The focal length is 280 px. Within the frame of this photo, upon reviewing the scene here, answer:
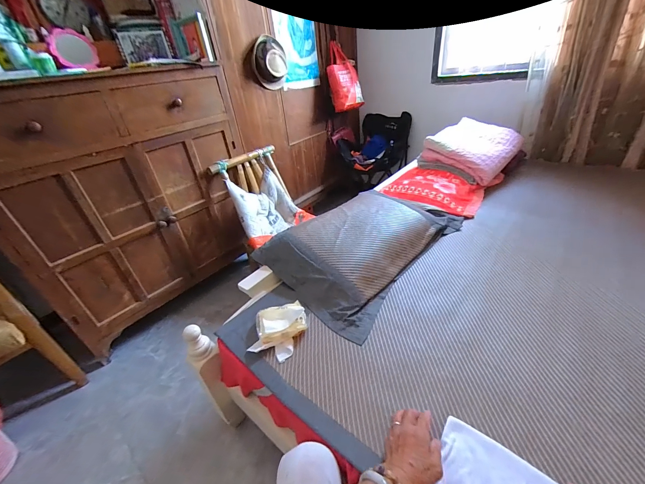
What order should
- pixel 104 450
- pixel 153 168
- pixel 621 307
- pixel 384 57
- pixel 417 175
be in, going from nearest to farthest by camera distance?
1. pixel 621 307
2. pixel 104 450
3. pixel 153 168
4. pixel 417 175
5. pixel 384 57

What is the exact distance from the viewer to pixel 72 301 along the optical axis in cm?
121.9

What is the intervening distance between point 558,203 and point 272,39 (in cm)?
161.7

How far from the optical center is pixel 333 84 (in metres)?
1.869

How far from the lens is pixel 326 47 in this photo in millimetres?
1885

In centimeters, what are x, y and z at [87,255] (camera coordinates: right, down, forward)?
(-90.9, 5.1, 107.2)

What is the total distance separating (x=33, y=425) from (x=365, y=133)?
2494 millimetres

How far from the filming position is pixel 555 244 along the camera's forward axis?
931 millimetres

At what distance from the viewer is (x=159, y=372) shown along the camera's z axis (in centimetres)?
122.4

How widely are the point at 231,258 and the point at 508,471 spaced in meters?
1.465

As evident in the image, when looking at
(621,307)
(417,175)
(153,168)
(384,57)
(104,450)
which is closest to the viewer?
(621,307)

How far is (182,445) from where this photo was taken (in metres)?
0.960

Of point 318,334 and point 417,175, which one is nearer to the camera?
point 318,334

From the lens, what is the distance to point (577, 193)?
1.218m

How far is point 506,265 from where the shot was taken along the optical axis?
35.36 inches

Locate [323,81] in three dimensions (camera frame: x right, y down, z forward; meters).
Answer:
(0.007, -1.135, 1.953)

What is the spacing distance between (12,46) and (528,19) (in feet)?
7.812

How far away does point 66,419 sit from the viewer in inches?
42.25

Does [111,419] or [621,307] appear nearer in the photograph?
[621,307]

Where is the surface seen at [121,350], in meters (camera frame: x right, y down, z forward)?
(-0.937, 0.508, 1.291)

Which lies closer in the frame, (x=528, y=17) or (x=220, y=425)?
(x=220, y=425)

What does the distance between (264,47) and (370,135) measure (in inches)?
41.20

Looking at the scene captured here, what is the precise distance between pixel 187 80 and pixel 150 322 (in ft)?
3.834
